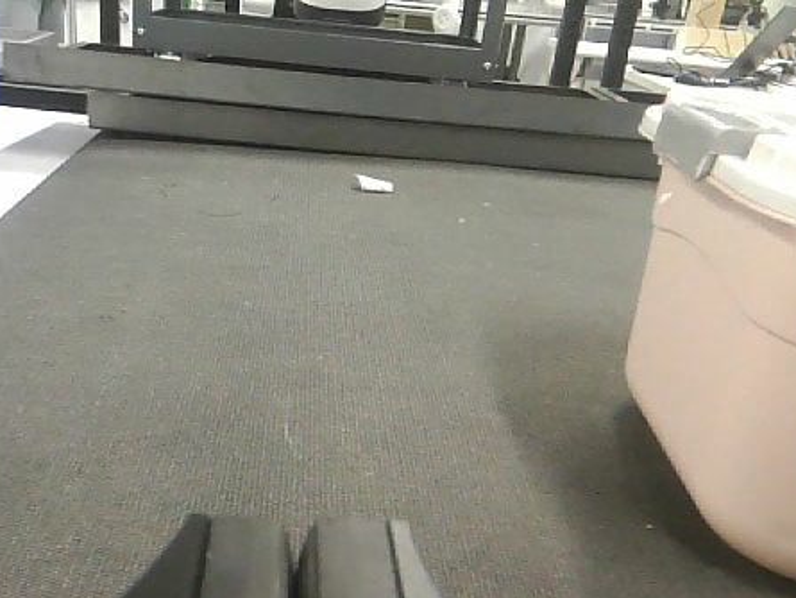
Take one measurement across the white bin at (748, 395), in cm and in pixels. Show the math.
Real size ~ 15.7 cm
Endpoints: (748, 153), (748, 555)
Size in pixels = 555 - 153 = 402 px
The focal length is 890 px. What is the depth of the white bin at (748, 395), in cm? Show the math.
Distance = focal length * real size / size in pixels = 890 * 15.7 / 402 = 34.8 cm
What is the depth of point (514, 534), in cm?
35.9
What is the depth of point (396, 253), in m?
0.68
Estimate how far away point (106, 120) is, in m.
1.00
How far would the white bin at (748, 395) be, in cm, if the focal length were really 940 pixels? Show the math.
Distance = focal length * real size / size in pixels = 940 * 15.7 / 402 = 36.7 cm
